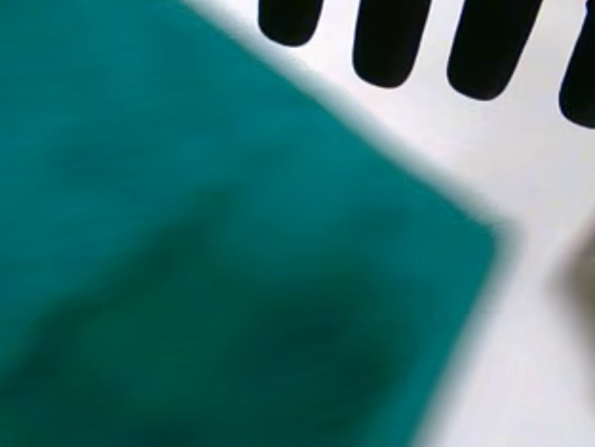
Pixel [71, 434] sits 19.8 centimetres from the camera.
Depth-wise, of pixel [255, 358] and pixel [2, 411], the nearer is pixel [2, 411].
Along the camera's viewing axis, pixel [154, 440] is 20.7 centimetres out.
